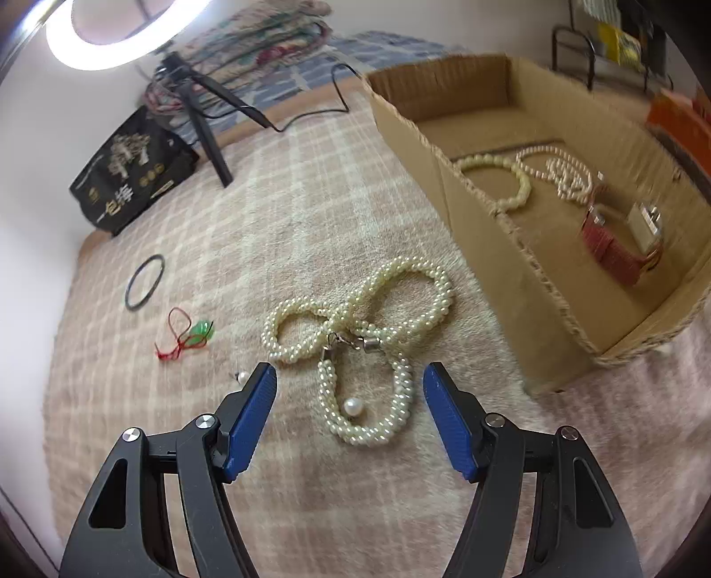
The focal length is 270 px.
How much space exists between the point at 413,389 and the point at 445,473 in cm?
4.3

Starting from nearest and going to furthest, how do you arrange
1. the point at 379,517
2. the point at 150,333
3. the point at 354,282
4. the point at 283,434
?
1. the point at 379,517
2. the point at 283,434
3. the point at 354,282
4. the point at 150,333

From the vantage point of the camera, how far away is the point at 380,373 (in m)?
0.128

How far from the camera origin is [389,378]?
0.126 m

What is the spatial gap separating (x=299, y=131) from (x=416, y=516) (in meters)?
0.367

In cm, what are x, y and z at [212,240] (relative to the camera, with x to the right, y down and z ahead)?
(-12.6, -5.0, 22.4)

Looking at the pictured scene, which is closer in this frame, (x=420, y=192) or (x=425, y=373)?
(x=425, y=373)

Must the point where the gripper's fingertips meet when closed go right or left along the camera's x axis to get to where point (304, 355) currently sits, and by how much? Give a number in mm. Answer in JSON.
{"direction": "left", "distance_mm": 25}

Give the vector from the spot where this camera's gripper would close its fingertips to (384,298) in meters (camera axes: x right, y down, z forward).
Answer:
(0.017, -0.035, 0.016)

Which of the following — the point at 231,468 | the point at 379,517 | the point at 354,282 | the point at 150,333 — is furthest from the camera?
the point at 150,333

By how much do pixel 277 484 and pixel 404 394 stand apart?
0.081 meters

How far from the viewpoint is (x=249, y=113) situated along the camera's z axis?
0.303m

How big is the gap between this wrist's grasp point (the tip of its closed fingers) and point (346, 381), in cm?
0.6

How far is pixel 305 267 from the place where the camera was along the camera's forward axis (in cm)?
17.2

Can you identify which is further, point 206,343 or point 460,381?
point 206,343

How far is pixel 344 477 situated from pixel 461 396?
2.65 inches

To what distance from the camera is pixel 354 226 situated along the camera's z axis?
0.177 m

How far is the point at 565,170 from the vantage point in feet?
0.460

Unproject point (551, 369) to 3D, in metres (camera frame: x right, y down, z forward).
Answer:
(0.068, 0.025, 0.071)

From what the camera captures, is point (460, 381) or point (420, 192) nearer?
point (460, 381)

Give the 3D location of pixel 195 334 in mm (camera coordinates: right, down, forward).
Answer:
(-111, 28, 173)

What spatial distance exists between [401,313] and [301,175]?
16.5cm

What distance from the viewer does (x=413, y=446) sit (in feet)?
0.348

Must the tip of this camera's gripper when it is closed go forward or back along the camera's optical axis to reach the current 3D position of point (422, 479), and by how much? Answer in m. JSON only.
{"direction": "back", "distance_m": 0.032}

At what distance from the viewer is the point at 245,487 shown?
0.374ft

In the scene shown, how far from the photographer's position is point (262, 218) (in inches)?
8.44

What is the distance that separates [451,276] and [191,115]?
0.328 metres
